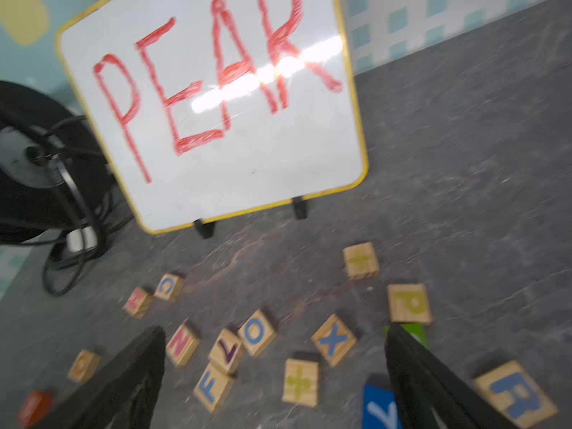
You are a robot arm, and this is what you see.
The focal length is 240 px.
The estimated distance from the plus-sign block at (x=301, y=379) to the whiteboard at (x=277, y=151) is 22.7 cm.
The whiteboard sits 30.0 cm from the camera.
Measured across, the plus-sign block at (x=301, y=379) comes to 3.0 cm.
